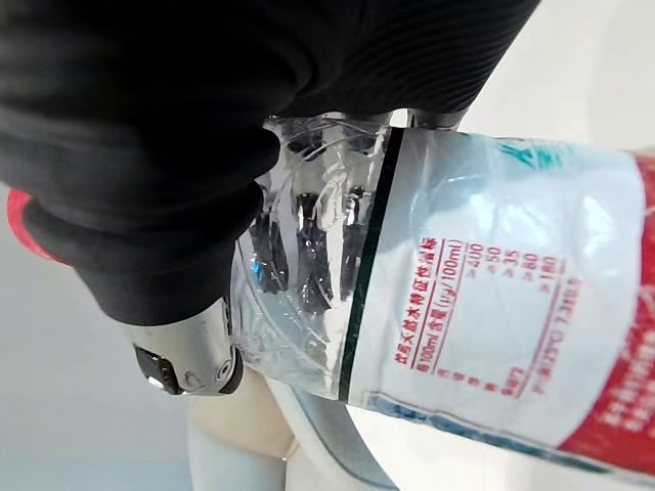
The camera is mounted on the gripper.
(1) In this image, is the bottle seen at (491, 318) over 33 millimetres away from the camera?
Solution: yep
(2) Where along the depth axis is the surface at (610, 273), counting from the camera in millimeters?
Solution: approx. 63 millimetres
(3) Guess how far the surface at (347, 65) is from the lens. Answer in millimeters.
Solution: approx. 63 millimetres
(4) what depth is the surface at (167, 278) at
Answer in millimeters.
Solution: approx. 63 millimetres
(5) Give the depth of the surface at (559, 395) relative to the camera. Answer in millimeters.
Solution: approx. 67 millimetres
